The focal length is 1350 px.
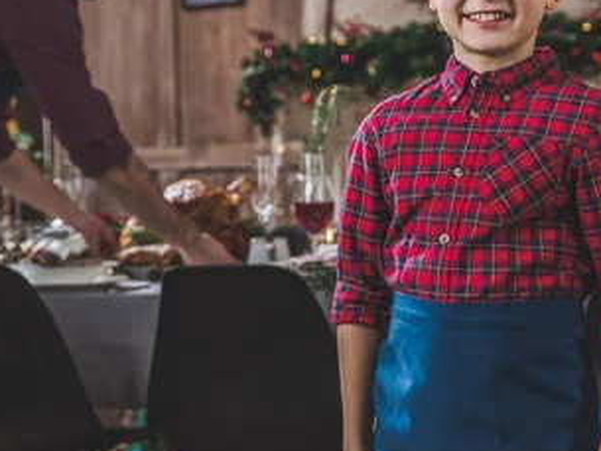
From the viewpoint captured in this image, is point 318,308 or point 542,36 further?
point 542,36

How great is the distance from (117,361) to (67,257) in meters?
0.40

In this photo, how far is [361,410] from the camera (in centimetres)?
140

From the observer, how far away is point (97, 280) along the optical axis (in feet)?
9.42

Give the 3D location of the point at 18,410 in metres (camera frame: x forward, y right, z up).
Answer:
(2.73, -0.56, -0.37)

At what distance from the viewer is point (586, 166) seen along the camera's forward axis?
1295 millimetres

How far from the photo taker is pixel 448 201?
133 cm

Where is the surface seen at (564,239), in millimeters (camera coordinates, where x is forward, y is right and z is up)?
(1320, 259, -14)

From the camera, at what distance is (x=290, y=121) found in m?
4.97

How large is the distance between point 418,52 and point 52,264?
195 centimetres

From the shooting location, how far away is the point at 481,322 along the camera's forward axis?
1.30 metres

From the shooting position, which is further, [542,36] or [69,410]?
[542,36]

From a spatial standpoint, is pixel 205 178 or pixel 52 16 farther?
pixel 205 178

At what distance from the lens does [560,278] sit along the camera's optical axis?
1.31 meters

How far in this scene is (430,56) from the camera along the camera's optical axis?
4634mm

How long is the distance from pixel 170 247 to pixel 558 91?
1735 millimetres

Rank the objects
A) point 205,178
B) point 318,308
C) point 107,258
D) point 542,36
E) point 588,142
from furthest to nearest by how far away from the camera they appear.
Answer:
point 205,178 > point 542,36 > point 107,258 > point 318,308 > point 588,142

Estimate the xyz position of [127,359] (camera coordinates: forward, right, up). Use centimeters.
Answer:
(279, -35, -27)

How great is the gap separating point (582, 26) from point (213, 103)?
156 cm

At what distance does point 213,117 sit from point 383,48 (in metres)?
0.98

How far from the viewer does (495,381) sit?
1.30 meters

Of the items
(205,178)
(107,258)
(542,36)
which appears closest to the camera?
(107,258)

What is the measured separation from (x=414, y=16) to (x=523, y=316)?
379cm
